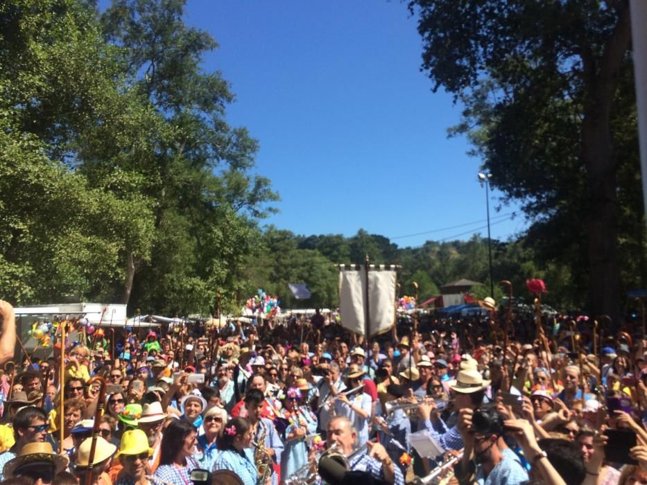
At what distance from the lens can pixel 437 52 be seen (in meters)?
24.1

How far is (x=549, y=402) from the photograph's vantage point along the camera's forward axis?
5.87m

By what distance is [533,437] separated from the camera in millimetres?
3266

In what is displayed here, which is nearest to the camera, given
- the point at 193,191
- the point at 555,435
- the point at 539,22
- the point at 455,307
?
the point at 555,435

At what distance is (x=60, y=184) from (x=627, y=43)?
776 inches

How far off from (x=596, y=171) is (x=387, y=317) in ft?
57.8

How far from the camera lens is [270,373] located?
909 cm

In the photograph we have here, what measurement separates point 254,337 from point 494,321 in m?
9.75

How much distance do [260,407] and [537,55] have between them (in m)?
20.0

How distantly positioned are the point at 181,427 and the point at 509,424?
2.36 meters

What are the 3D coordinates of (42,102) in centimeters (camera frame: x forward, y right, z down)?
(1912, -868, -434)

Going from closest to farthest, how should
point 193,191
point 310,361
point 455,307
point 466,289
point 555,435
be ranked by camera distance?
point 555,435 → point 310,361 → point 193,191 → point 455,307 → point 466,289

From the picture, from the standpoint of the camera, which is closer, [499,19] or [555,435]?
[555,435]

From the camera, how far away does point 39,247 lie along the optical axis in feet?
58.7

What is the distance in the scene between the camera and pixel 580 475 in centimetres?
367

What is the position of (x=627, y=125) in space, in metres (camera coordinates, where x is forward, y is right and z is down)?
(25.95, 12.76, -4.90)

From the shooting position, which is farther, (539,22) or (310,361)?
(539,22)

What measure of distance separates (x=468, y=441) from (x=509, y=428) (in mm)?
391

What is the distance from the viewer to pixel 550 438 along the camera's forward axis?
4.06 metres

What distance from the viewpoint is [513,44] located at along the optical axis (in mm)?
23531

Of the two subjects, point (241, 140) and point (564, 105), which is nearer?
point (564, 105)

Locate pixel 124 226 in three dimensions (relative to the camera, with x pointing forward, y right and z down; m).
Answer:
(21.94, -7.05, -0.55)

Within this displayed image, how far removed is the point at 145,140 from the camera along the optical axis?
25.6 metres
